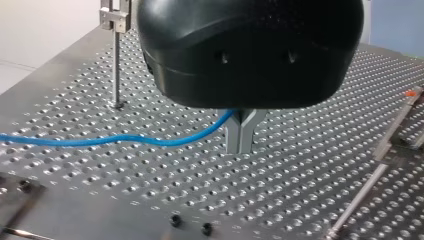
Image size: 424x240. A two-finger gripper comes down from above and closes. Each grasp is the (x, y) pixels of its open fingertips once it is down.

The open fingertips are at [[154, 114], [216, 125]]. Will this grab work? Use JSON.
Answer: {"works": false, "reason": "misses"}

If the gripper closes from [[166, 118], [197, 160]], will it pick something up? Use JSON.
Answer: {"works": false, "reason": "finger_hits_object"}

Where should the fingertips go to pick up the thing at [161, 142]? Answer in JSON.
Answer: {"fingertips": [[148, 131], [213, 144]]}

